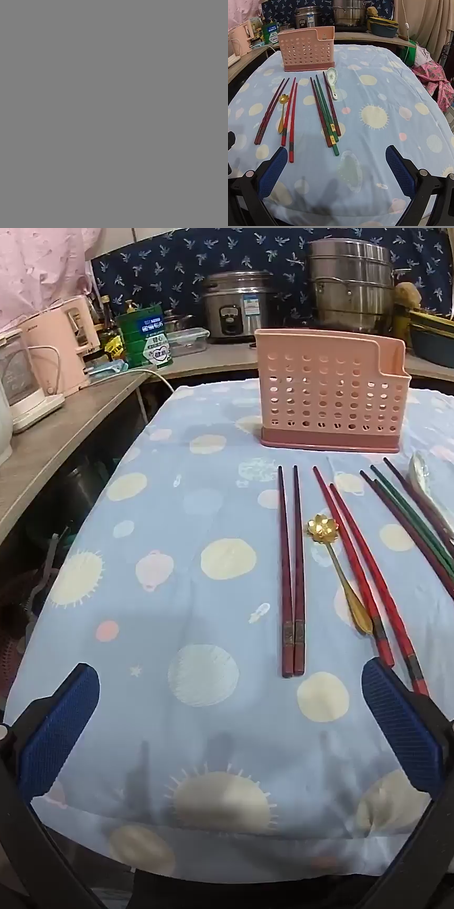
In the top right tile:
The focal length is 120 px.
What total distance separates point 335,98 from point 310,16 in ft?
3.092

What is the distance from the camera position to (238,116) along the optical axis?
9.90 inches

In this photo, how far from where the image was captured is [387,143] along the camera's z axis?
0.213 m

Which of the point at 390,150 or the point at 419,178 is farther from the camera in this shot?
the point at 390,150

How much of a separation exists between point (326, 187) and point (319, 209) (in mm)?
38

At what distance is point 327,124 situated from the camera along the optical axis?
0.237 m

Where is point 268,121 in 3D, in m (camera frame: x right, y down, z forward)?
(-0.169, 0.020, 0.244)

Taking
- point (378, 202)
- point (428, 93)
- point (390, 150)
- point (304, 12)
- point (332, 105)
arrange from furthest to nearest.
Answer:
point (304, 12)
point (428, 93)
point (332, 105)
point (378, 202)
point (390, 150)

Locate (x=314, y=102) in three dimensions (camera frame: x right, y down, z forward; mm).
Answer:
(-65, -27, 286)

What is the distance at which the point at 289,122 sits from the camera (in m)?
0.244

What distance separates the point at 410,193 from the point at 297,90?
0.332 meters

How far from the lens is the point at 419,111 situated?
0.266 meters

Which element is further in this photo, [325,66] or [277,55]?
[277,55]

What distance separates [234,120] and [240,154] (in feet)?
0.401

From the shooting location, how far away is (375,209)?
134 millimetres

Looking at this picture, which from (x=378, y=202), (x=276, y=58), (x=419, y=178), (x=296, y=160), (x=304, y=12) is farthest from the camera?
(x=304, y=12)

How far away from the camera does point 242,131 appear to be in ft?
0.726

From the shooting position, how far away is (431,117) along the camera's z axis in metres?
0.252

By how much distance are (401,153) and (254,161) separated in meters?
0.284

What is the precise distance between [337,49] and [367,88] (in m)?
0.351

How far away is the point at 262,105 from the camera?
279mm

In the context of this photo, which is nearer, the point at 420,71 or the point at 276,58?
the point at 276,58

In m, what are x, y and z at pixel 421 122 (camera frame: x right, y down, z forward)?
(0.193, 0.022, 0.244)
